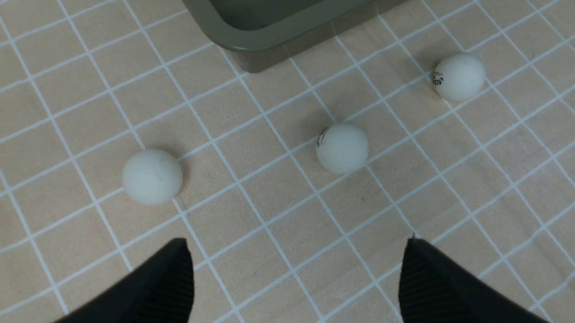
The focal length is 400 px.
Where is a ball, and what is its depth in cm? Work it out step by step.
Position in the image: (152, 175)
Endpoints: (122, 177), (182, 177)
Size in the image = 182 - 122 = 60 px
Physical size: about 3.9 cm
Depth = focal length * physical size / size in the image = 400 * 3.9 / 60 = 26.0 cm
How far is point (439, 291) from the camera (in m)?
0.095
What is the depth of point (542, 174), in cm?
33.9
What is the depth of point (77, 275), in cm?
27.9
